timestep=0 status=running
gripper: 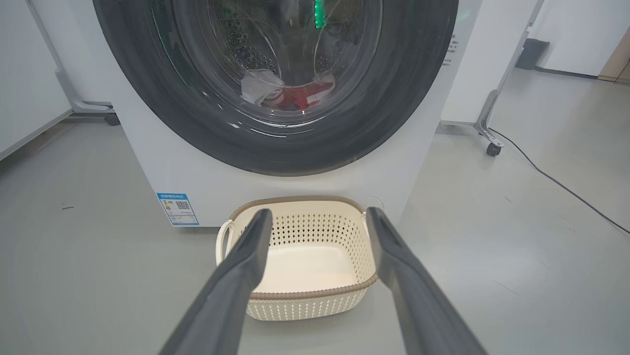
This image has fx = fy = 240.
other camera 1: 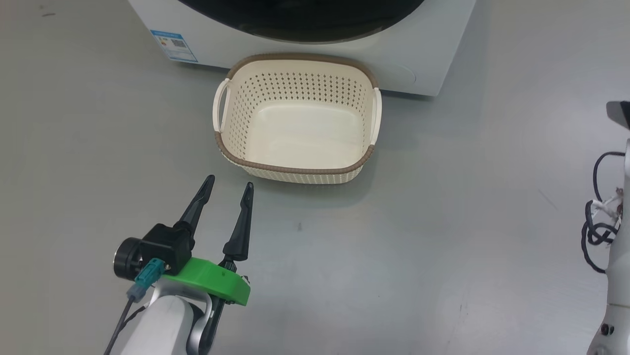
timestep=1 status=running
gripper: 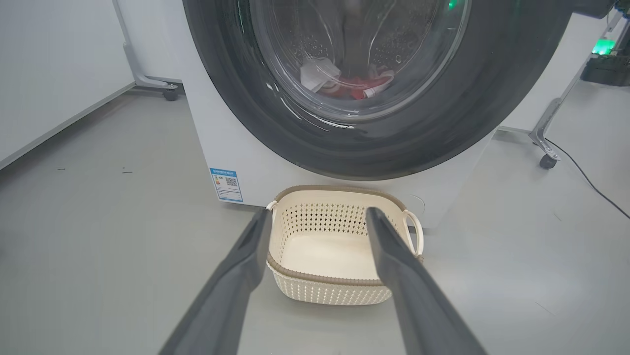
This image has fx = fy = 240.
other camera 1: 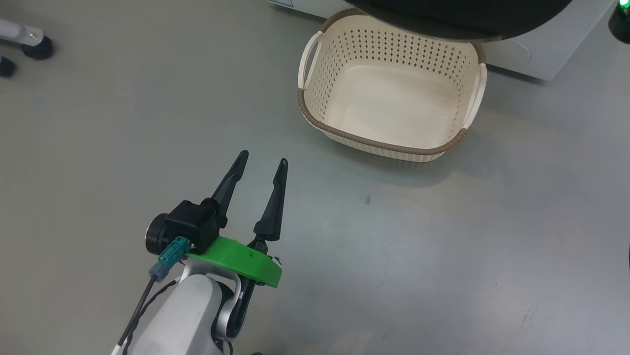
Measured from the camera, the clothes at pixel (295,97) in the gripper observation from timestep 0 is 43 centimeters away.
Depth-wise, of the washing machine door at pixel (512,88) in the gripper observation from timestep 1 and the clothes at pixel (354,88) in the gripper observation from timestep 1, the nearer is the washing machine door.
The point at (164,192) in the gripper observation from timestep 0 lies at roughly 50 centimeters from the camera.
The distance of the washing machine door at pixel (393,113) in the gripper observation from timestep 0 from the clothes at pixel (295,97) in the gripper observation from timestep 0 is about 17 centimeters.
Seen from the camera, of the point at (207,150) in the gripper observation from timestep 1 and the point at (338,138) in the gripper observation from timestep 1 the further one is the point at (207,150) in the gripper observation from timestep 1.
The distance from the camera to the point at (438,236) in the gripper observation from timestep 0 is 62 centimeters.
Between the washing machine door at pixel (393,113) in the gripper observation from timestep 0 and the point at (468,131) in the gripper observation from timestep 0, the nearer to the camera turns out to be the washing machine door at pixel (393,113) in the gripper observation from timestep 0.
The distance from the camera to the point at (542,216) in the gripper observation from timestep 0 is 70 centimeters.
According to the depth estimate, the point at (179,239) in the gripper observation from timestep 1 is 55 centimeters from the camera.
